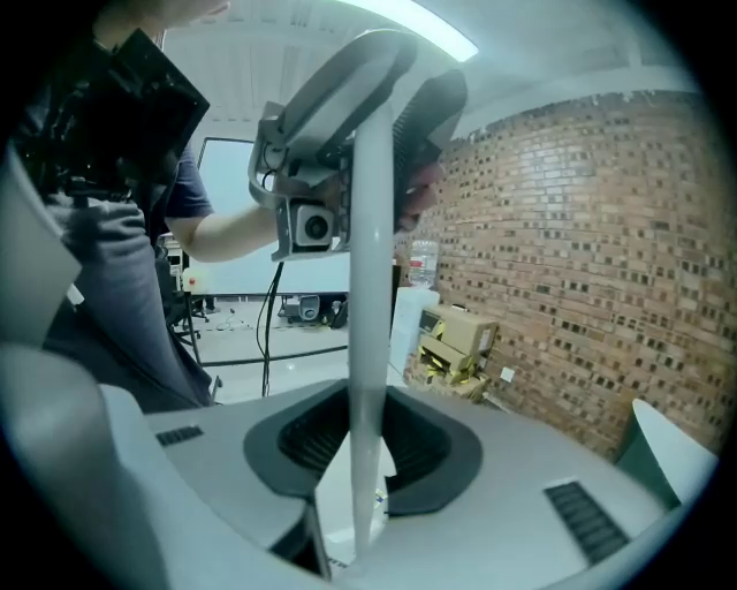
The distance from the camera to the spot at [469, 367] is 110 cm.
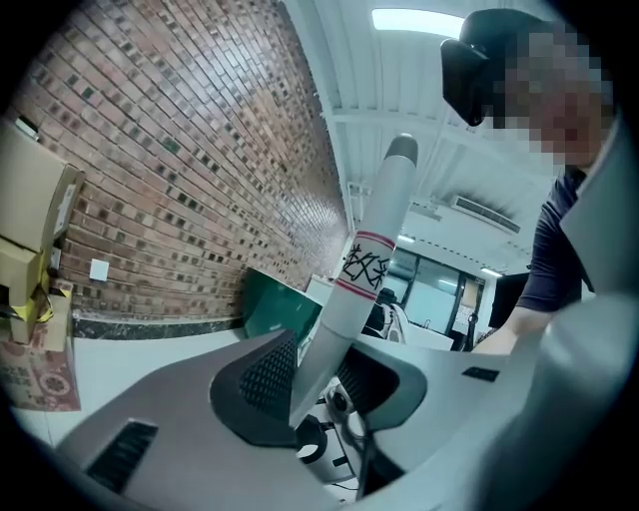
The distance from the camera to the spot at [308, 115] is 117 cm.
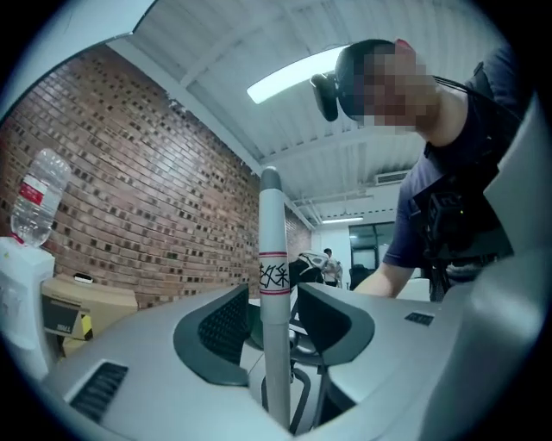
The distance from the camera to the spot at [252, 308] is 115 cm.
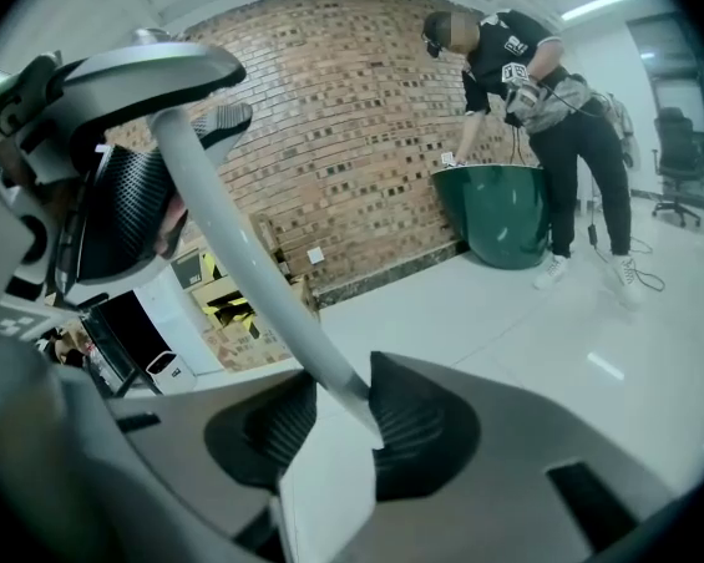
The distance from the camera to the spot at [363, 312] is 117 cm.
